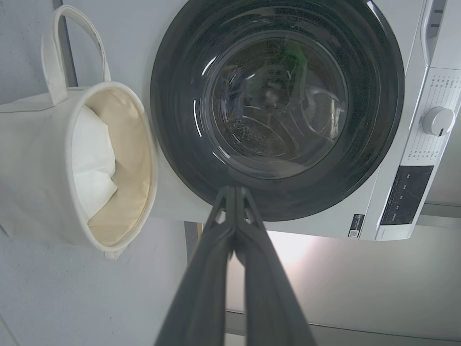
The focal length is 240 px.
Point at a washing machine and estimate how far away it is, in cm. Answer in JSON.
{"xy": [301, 92], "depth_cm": 48.9}
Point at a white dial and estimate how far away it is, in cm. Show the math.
Location: (440, 118)
Opposite edges: (423, 118), (453, 124)
Apparent size = sqrt((453 - 423)^2 + (124 - 118)^2) = 31 px
Physical size: about 5.5 cm
Distance = focal length * physical size / apparent size = 240 * 5.5 / 31 = 42.6 cm
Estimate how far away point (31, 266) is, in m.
0.50
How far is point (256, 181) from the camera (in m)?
0.54
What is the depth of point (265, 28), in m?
0.44
